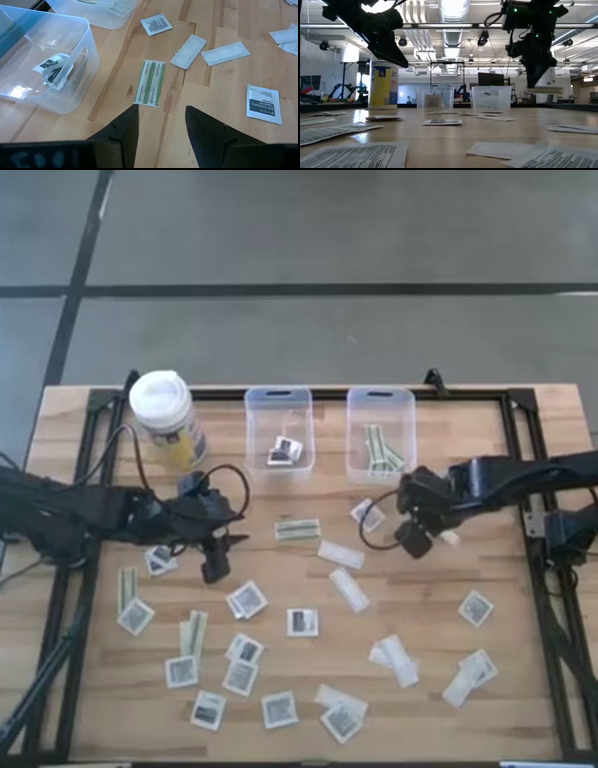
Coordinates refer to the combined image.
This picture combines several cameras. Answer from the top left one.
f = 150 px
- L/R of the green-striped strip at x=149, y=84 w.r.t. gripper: left
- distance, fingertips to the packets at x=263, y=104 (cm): 21.2
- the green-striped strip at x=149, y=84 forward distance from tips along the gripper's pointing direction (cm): 15.0
